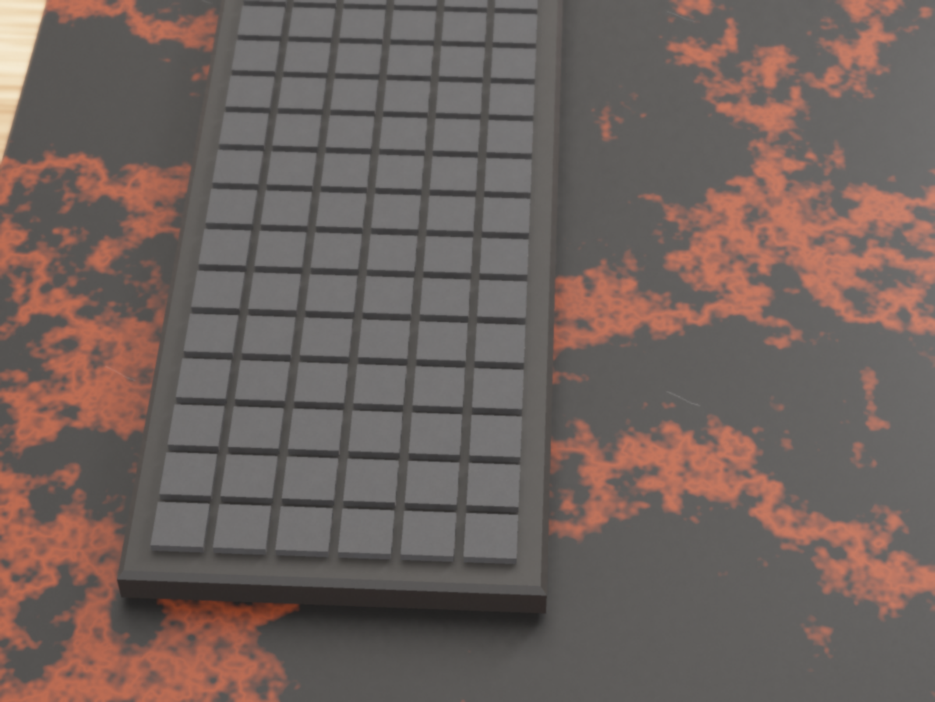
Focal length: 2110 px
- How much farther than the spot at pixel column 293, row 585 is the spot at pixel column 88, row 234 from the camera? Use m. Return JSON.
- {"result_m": 0.108}
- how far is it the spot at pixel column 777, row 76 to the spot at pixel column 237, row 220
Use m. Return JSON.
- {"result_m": 0.216}
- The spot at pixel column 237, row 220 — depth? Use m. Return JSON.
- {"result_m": 0.723}
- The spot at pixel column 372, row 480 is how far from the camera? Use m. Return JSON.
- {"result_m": 0.653}
